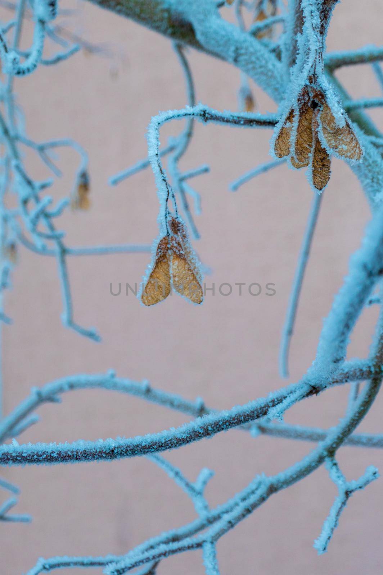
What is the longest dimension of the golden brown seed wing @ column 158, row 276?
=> 1.0 inches
